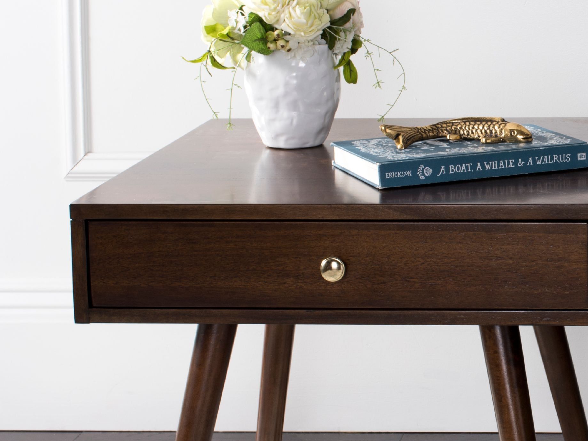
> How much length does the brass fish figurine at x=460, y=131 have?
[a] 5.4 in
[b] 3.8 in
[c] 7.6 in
[a] 5.4 in
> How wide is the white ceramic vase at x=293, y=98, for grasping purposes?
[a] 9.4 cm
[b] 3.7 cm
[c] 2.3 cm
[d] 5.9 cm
[a] 9.4 cm
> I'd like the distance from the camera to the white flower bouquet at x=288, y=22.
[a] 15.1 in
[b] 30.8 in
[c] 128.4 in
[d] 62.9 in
[d] 62.9 in
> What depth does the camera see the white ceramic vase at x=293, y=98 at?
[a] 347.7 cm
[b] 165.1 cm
[b] 165.1 cm
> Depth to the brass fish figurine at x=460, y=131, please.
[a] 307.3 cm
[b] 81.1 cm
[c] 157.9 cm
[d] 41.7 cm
[c] 157.9 cm
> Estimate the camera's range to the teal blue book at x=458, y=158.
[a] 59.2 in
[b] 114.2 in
[a] 59.2 in
